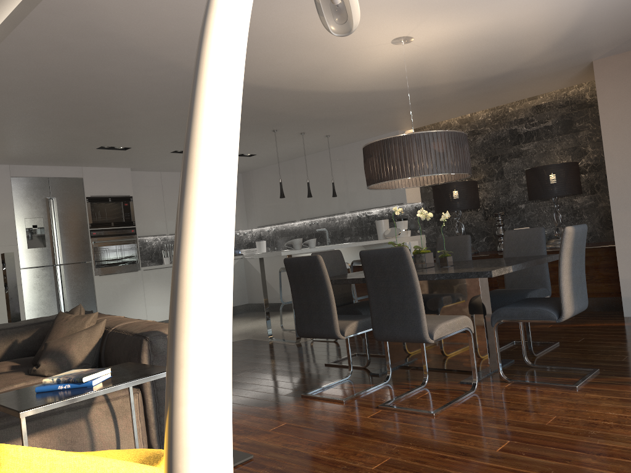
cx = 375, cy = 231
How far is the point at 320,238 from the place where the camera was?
921 cm

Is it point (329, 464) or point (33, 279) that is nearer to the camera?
point (329, 464)

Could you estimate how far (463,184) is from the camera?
6815 millimetres

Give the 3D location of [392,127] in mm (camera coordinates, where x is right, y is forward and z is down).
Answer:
(234, 7379, -1407)

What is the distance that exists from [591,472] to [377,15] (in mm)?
2930

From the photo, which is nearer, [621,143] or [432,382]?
[432,382]

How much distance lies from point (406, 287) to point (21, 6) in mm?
2725

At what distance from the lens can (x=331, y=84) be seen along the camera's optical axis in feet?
16.6

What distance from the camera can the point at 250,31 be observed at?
364cm

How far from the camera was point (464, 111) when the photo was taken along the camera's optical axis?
6857 mm

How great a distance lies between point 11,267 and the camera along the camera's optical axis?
4.71 m

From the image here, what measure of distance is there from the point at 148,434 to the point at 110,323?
3.49ft

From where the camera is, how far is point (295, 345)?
18.9ft

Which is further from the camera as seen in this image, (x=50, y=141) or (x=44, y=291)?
(x=44, y=291)

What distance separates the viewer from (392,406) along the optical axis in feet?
10.7

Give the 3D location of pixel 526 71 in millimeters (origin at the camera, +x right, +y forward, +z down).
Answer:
(1499, 5359, -1582)

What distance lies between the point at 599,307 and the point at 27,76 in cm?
553

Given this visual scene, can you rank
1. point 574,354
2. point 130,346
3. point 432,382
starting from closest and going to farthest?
1. point 130,346
2. point 432,382
3. point 574,354

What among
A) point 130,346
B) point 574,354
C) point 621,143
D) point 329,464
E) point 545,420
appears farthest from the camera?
point 621,143

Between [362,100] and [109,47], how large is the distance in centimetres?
271

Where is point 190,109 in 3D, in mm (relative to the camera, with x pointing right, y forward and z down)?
(-158, 464, -104)

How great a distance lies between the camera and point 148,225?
335 inches

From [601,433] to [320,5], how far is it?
2.23 m
